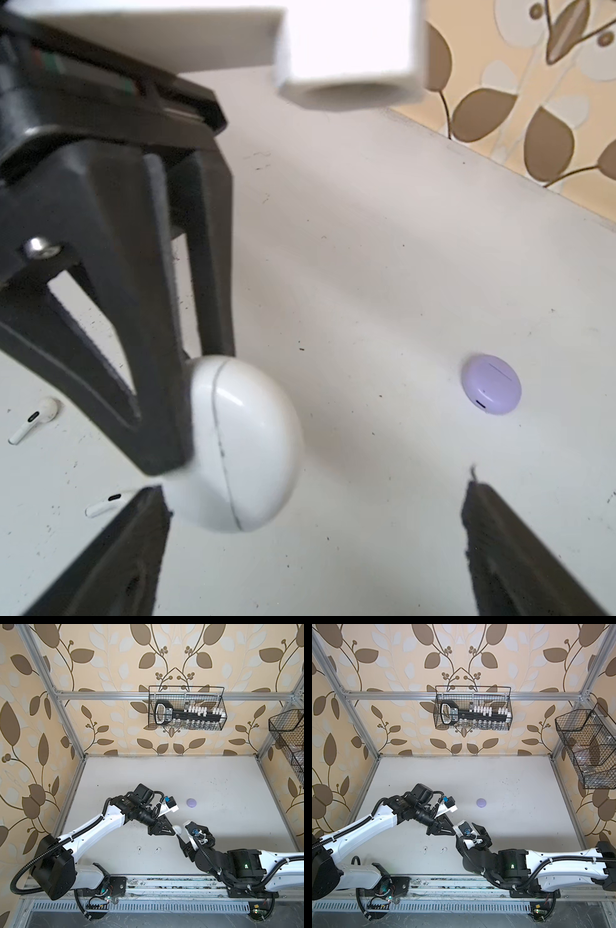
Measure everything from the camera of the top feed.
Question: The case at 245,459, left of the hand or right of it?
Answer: left

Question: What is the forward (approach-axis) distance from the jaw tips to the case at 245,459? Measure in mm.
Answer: 19

